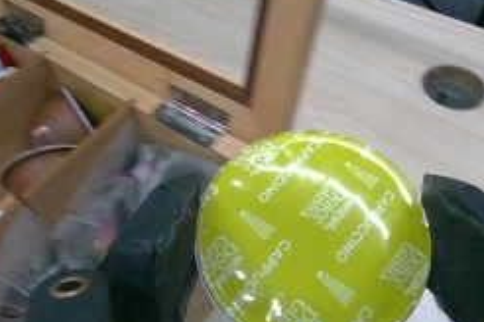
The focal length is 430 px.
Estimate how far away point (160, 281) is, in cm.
6.7
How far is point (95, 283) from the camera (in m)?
0.062
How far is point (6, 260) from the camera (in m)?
0.182
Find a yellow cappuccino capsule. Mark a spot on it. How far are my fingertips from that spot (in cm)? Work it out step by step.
Where the fingertips would meet: at (306, 201), depth ≈ 11.2 cm
Yellow cappuccino capsule: at (311, 238), depth ≈ 8.0 cm
Forward = object depth − fingertip depth = 8.0 − 11.2 = -3.2 cm
Right of the fingertips ≈ -0.2 cm
Down from the fingertips ≈ 0.5 cm
Distance = √(forward² + right² + down²) = √((-3.2)² + (-0.2)² + 0.5²) = 3.2 cm
